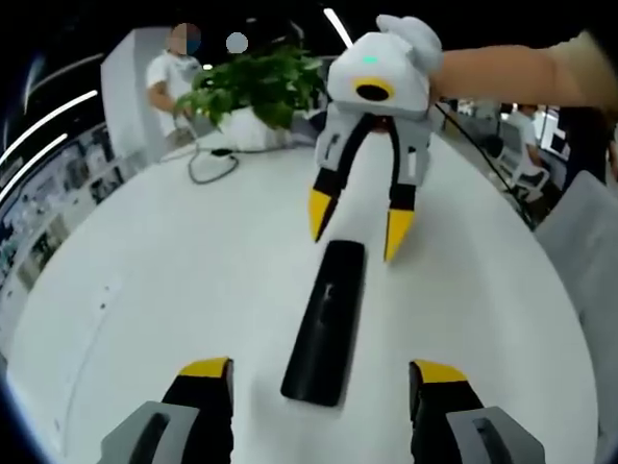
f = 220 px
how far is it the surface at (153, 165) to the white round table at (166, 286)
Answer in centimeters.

Around 85.2 cm

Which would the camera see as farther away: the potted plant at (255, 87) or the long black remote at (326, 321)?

The potted plant

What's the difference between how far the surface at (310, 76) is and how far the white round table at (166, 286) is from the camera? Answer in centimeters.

Around 24.4 cm

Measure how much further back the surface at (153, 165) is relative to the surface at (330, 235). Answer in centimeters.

Around 51.8 cm

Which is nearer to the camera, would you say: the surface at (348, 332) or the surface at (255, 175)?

The surface at (348, 332)

